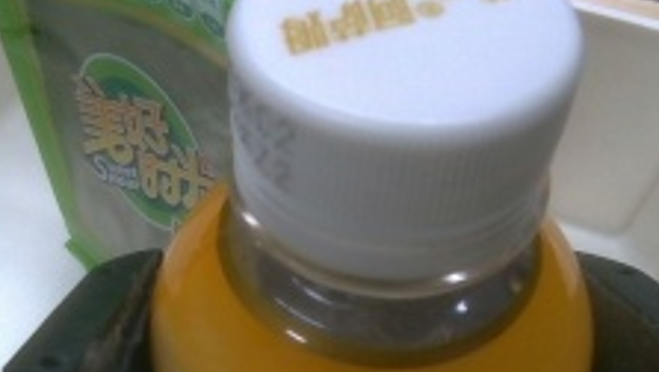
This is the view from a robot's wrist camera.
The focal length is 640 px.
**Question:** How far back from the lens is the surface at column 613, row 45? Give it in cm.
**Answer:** 20.6

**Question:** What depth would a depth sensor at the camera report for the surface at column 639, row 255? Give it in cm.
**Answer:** 23.5

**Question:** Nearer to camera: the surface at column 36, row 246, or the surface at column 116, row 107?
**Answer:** surface at column 116, row 107

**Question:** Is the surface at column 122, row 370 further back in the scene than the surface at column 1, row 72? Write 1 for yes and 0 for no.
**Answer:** 0

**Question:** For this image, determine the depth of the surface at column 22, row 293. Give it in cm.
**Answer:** 22.8

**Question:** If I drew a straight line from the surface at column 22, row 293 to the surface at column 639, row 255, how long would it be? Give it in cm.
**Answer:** 22.6

